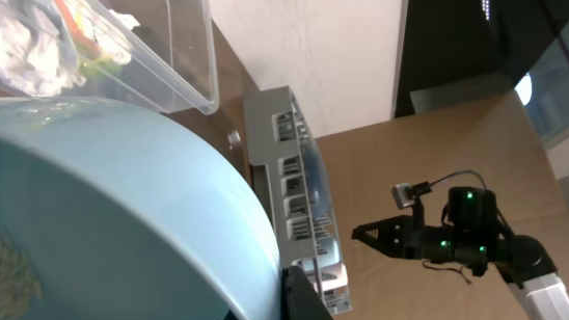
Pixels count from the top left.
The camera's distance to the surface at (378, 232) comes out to 563 millimeters.
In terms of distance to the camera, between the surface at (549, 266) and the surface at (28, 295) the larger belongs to the surface at (549, 266).
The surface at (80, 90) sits 199 millimeters from the camera.
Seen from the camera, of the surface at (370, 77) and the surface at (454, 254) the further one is the surface at (370, 77).
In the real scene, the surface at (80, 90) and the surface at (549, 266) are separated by 623 millimeters, point to point.
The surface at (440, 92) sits 1129 millimeters from the camera.
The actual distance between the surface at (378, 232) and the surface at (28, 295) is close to 513 millimeters.
